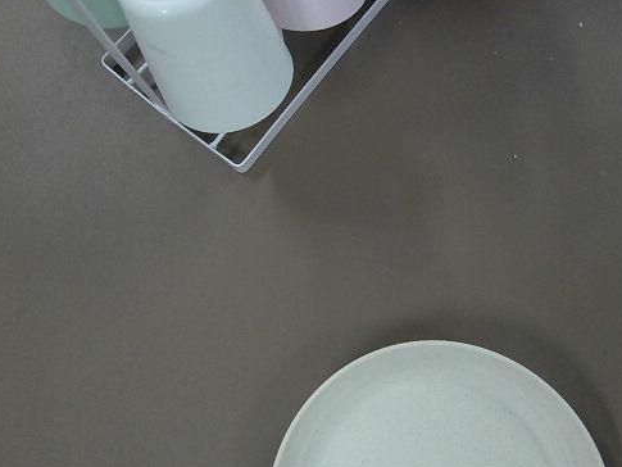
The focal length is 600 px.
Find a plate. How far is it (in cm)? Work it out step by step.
Location: (432, 440)
Opposite edges: (282, 441), (593, 441)
Size in pixels = 593 - 282 = 311 px
Physical size ≈ 18.3 cm
Depth = focal length × physical size / size in pixels = 600 × 18.3 / 311 = 35.3 cm
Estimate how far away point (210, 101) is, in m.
0.307
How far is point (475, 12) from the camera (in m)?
0.433
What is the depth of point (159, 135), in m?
0.424
